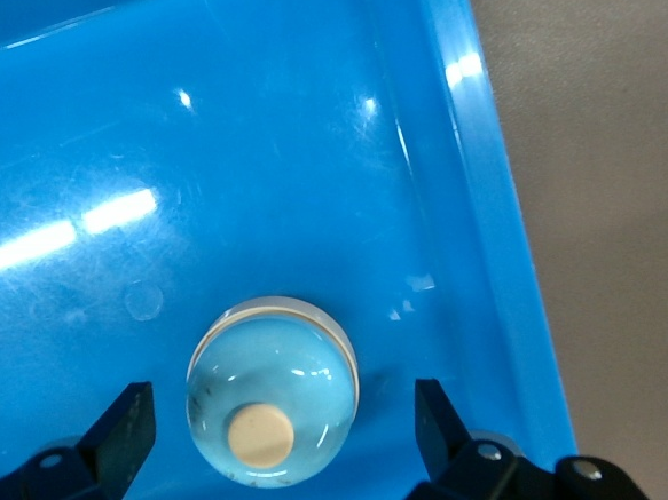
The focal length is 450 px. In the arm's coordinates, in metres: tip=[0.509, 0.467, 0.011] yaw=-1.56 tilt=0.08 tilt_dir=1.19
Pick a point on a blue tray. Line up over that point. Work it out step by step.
Blue tray: at (289, 104)
Going straight down, the gripper lands at: (284, 388)
Error right in the picture ≈ 0.002 m
Error up in the picture ≈ 0.105 m
Picture right, in the arm's axes = (cos(yaw), sin(yaw)) = (cos(-1.56), sin(-1.56)) = (0.011, -1.000)
Picture up, in the arm's axes = (-sin(yaw), cos(yaw)) = (1.000, 0.011)
Move = error right × picture right + error up × picture up = 0.002 × (0.011, -1.000) + 0.105 × (1.000, 0.011) = (0.105, -0.001) m
New position = tip + move = (0.509, 0.467) + (0.105, -0.001) = (0.614, 0.466) m
Distance to move = √(0.105² + (-0.001)²) = 0.105 m
Lined up before the move (within 0.02 m)? 0.105 ≥ 0.02, so no
